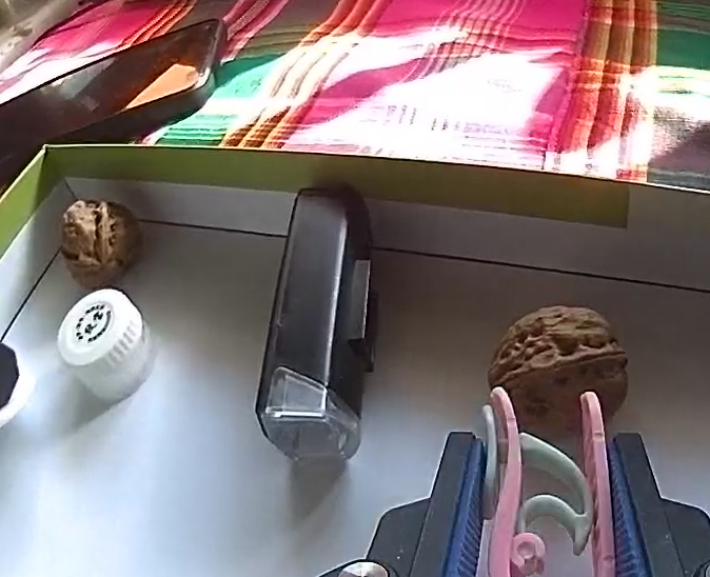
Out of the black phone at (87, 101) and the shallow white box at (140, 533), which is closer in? The shallow white box
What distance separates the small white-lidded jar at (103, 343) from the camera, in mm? 171mm
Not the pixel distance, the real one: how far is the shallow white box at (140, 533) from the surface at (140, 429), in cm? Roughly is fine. 3cm
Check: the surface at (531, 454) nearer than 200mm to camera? Yes
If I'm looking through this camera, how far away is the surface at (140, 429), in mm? 174mm
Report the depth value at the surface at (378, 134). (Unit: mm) 227mm
